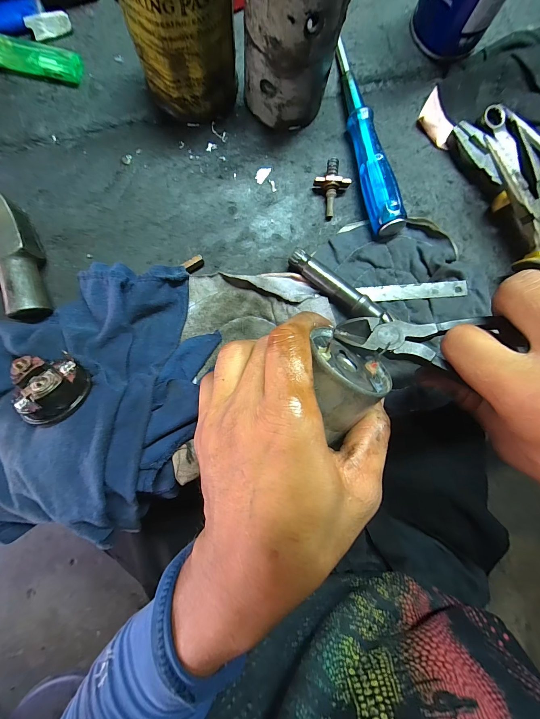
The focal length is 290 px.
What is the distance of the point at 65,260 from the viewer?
9.46 inches

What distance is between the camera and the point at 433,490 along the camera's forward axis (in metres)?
0.416

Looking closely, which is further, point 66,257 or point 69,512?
point 66,257

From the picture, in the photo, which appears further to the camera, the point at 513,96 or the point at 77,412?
the point at 513,96

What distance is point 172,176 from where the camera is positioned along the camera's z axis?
0.242 meters

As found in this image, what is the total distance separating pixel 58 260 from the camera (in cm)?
24.0

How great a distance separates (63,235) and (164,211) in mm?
85

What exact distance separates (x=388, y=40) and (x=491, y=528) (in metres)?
0.576

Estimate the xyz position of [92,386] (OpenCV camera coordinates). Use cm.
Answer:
(-12.6, 1.9, 20.7)

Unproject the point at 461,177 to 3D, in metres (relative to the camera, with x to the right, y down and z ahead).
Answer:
(0.167, -0.159, 0.254)

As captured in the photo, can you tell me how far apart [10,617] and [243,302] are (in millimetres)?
1443

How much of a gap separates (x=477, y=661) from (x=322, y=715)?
13.5cm

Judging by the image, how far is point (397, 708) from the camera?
0.189 meters

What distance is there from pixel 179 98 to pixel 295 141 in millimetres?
98

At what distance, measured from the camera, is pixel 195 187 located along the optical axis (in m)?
0.244

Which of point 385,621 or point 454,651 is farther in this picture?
point 385,621

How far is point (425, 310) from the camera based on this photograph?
0.771 ft

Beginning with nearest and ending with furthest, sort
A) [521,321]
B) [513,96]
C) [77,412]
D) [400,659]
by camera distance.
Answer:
[521,321]
[77,412]
[400,659]
[513,96]

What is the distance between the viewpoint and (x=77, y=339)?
216mm

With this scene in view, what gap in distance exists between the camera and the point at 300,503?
0.120 m

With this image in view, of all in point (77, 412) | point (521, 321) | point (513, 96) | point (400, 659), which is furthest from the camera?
point (513, 96)

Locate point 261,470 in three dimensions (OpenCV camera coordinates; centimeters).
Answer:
(-0.3, 4.7, 12.2)

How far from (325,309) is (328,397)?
10.0cm
